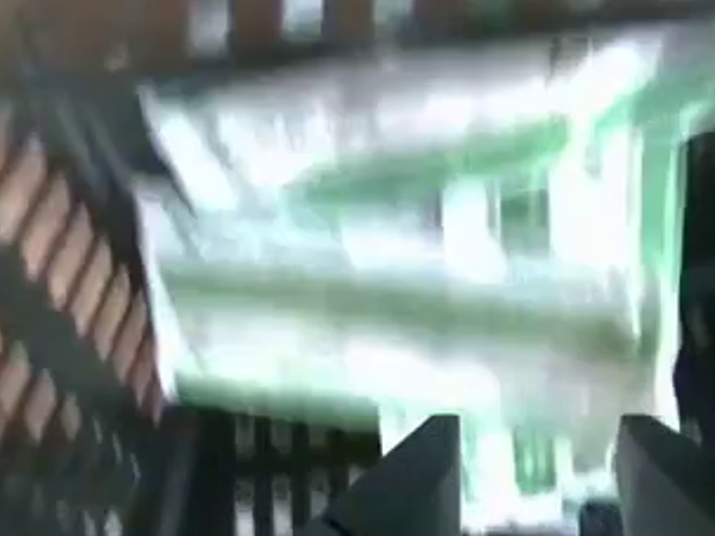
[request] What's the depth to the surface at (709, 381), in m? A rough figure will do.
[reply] 0.14 metres
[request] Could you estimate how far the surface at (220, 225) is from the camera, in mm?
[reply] 108 millimetres
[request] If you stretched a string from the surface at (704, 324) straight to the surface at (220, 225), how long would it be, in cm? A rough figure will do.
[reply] 10 centimetres
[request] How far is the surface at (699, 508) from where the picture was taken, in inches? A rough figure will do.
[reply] 3 inches
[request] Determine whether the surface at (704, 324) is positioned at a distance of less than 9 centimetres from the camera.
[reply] no
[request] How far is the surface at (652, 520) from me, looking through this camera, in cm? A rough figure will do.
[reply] 8 centimetres
